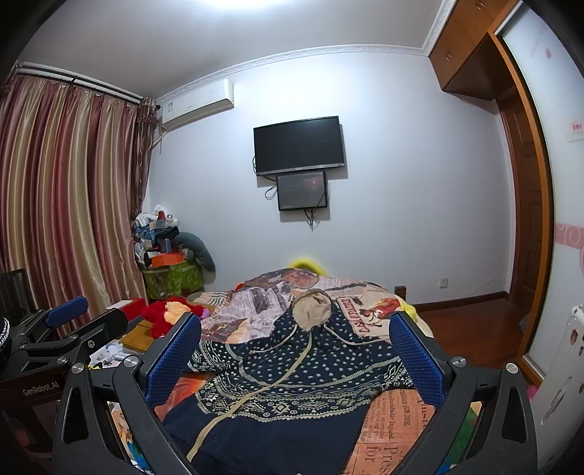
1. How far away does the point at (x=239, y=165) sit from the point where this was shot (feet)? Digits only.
6.1
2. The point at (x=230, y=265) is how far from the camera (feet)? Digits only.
6.7
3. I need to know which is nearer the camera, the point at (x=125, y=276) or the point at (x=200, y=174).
point at (x=125, y=276)
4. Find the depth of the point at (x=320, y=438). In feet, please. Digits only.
0.7
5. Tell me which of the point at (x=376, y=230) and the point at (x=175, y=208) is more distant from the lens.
point at (x=175, y=208)
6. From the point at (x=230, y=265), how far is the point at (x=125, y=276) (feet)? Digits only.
3.4
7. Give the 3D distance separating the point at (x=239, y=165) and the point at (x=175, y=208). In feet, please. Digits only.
2.7
